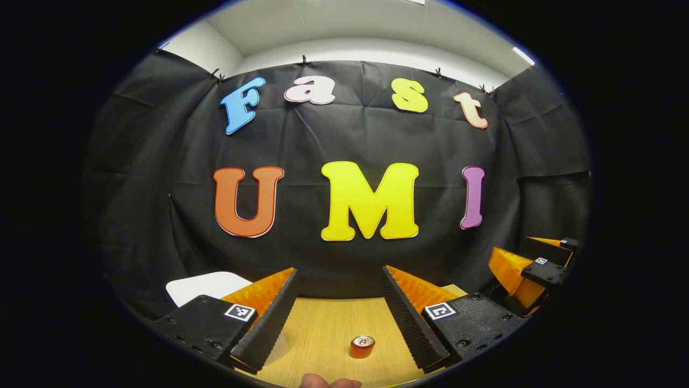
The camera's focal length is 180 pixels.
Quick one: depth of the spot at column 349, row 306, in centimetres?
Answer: Roughly 54.3 centimetres.
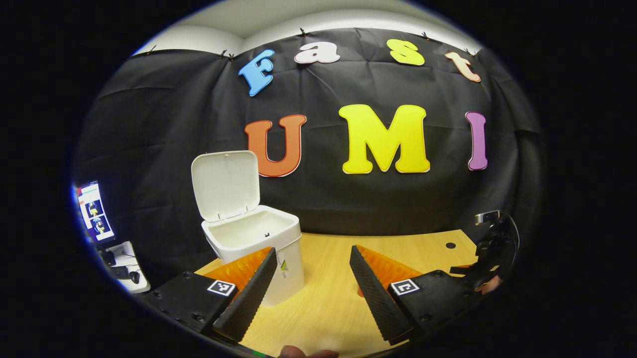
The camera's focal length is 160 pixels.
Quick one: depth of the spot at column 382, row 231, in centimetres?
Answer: Roughly 62.8 centimetres.
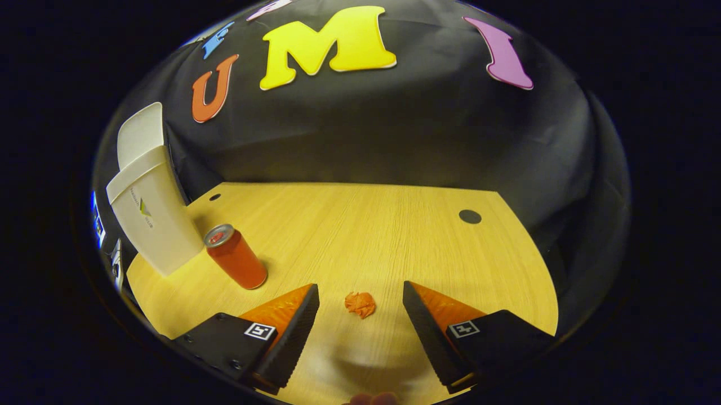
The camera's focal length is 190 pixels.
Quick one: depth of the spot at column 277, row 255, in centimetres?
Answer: Roughly 29.3 centimetres.
